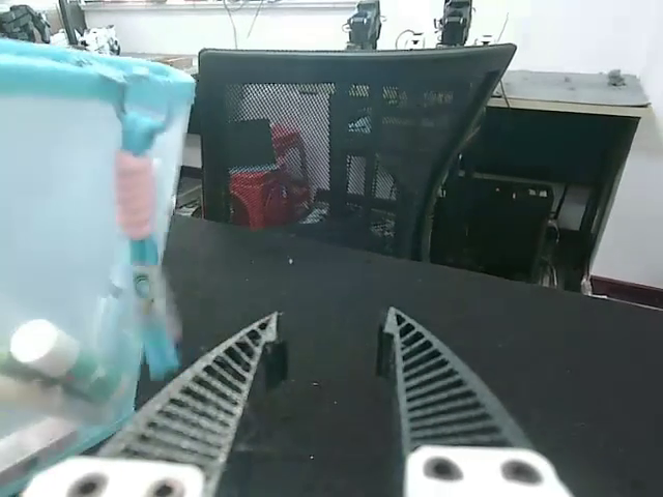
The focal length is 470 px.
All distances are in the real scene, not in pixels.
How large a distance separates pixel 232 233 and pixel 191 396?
1.405 feet

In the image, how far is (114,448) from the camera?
8.3 centimetres

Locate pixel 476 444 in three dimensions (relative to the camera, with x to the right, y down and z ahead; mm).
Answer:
(31, 41, 97)

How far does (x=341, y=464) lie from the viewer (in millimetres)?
280

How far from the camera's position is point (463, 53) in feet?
1.950

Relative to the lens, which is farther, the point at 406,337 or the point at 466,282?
the point at 466,282

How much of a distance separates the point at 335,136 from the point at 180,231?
268mm

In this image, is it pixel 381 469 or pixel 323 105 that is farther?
pixel 323 105

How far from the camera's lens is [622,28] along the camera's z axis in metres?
1.316

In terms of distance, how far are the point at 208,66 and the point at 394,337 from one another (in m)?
0.590

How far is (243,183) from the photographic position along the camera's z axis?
0.710 meters

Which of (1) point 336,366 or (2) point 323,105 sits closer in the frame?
(1) point 336,366

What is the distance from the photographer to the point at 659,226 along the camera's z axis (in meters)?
1.379

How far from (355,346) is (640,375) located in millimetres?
202

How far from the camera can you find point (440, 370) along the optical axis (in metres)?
0.117

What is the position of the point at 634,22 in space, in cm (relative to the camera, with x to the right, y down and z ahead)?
(86.0, -61.8, 129.5)

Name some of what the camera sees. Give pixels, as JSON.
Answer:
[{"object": "black mesh chair", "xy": [352, 135]}, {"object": "pouch", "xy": [62, 259]}, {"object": "desk", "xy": [565, 104]}]

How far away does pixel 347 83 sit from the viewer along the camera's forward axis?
2.069ft
